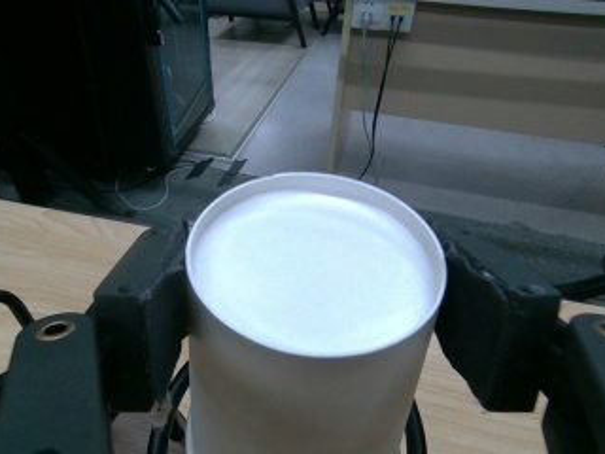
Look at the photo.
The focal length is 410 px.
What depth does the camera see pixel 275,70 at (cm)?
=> 259 cm or so.
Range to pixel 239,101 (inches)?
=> Approximately 87 in.
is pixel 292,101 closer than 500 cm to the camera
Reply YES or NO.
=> YES.
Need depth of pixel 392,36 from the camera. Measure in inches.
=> 48 in, roughly.
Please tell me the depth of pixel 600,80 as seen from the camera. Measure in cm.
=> Somewhere near 120 cm.
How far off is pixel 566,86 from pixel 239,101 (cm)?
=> It comes to 150 cm.
